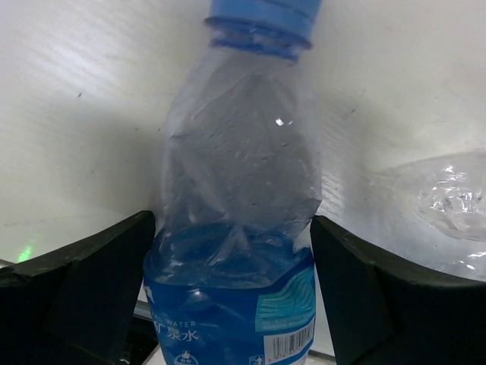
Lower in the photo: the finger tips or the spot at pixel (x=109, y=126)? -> the finger tips
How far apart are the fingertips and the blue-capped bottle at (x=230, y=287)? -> 3.5 cm
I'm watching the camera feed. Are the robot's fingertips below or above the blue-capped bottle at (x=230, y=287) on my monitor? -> above
